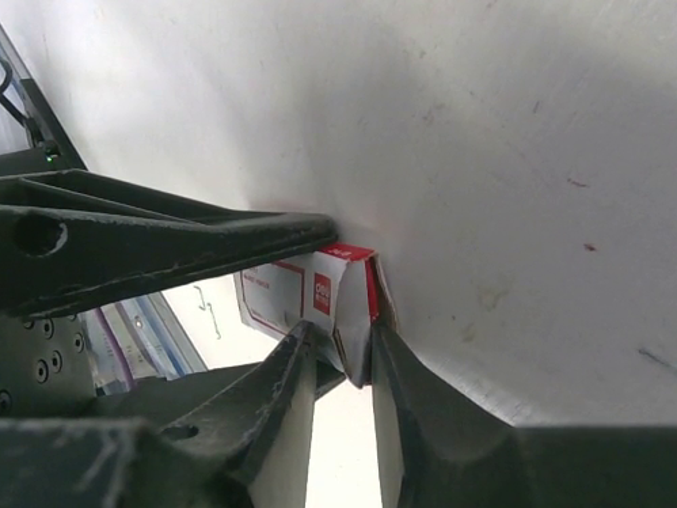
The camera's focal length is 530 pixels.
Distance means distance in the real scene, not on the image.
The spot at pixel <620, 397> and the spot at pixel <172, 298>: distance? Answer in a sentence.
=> The distance separating the spot at pixel <620, 397> and the spot at pixel <172, 298> is roughly 26.5 cm.
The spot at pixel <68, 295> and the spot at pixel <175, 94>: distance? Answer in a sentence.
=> The distance separating the spot at pixel <68, 295> and the spot at pixel <175, 94> is roughly 13.8 cm.
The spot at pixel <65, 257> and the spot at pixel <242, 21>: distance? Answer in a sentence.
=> The distance separating the spot at pixel <65, 257> and the spot at pixel <242, 21> is roughly 9.6 cm.
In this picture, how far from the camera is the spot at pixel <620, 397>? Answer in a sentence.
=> The camera is separated from the spot at pixel <620, 397> by 9.9 cm.
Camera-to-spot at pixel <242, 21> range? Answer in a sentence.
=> From the lens, the spot at pixel <242, 21> is about 16.1 cm away.
